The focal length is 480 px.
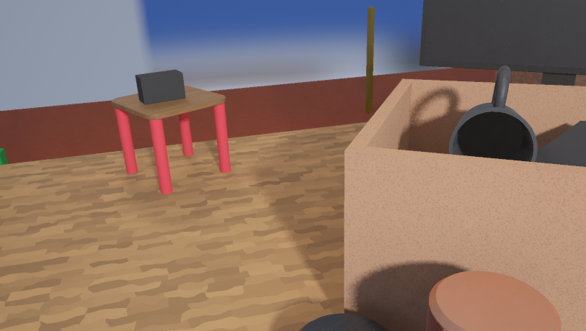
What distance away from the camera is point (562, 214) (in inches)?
12.79

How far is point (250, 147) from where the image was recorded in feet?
2.894

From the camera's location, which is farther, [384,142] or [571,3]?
[571,3]

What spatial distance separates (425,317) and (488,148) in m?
0.209

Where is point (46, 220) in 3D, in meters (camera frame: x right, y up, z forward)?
(-0.332, -0.074, 0.645)

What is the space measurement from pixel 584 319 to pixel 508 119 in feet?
0.725

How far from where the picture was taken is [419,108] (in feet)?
1.908

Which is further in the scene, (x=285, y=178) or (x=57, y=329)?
(x=285, y=178)

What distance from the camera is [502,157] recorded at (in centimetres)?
50.7

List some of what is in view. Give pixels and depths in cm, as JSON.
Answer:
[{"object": "mug", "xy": [494, 129], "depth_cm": 50.5}, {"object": "box", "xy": [160, 86], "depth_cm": 71.2}]

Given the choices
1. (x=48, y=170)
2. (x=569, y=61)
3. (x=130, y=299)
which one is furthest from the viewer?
(x=569, y=61)

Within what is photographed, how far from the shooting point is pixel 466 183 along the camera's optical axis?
0.341 m

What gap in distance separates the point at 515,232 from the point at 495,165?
53mm

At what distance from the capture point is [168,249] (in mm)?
565

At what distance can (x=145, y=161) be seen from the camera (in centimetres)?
83.5

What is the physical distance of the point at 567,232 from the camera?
1.076 ft

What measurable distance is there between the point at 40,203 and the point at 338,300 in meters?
0.478

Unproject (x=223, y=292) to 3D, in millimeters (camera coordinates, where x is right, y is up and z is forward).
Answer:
(-70, -129, 485)
